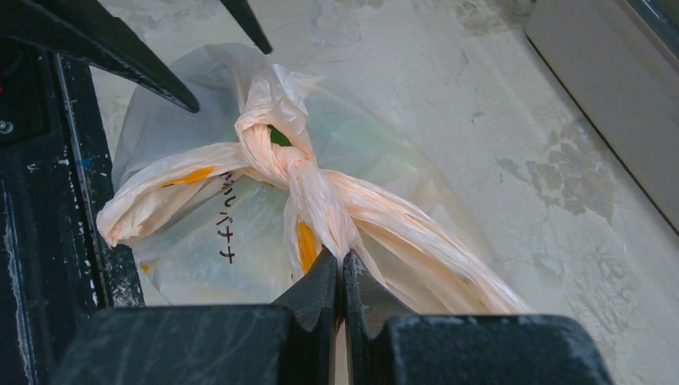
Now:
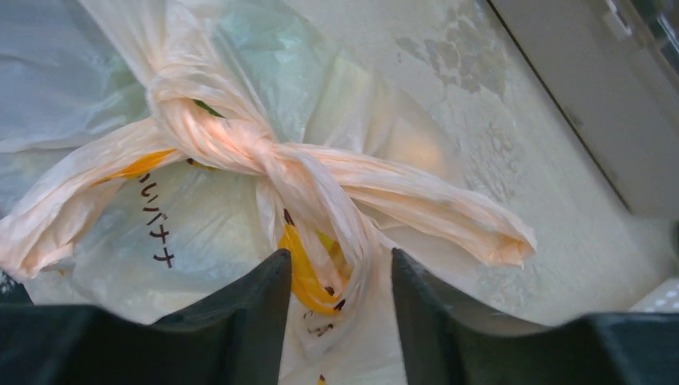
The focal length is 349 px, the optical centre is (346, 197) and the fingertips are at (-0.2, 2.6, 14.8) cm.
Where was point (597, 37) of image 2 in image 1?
out of view
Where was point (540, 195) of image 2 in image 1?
[662, 331]
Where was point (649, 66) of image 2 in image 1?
out of view
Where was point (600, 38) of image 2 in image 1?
out of view
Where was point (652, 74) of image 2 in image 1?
out of view
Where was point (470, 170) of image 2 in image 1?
[575, 295]
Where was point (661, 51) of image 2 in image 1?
out of view
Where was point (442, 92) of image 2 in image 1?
[544, 212]
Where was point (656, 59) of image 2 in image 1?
out of view
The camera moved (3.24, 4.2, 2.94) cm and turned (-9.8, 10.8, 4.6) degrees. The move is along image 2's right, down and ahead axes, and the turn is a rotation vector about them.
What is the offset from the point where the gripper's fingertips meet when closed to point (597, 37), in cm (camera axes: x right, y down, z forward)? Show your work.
Same point in image 1: out of view, so can't triangulate
Depth ≈ 26.0 cm
Right of the camera ≈ 19.1 cm
Down from the camera ≈ -12.1 cm
From the fingertips = (right, down, depth) - fingertips = (19.1, -12.1, 26.0) - (-0.2, 2.6, 14.8) = (19.3, -14.7, 11.2) cm
Between the fingers? no
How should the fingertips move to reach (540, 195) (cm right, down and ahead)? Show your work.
Same point in image 1: (662, 331)
Lens distortion: small
With the camera's turn undone = (662, 331) rotated by (9.8, -10.8, -4.6) degrees = (555, 235)
Parallax in y = 235 - 195 = 40 px
Pixels from centre = 235 - 197 = 38 px
Depth = (focal length × move down - pixels from centre × move ahead) / parallax = (349 × 4.2 - 38 × 2.94) / 40 = (1465.8 - 111.72) / 40 = 1354.08 / 40 = 33.9 cm
Right of the camera ≈ 19.1 cm
Down from the camera ≈ -0.2 cm
From the fingertips = (right, down, depth) - fingertips = (19.1, -0.2, 33.9) - (-0.2, 2.6, 14.8) = (19.3, -2.8, 19.1) cm
Between the fingers? no
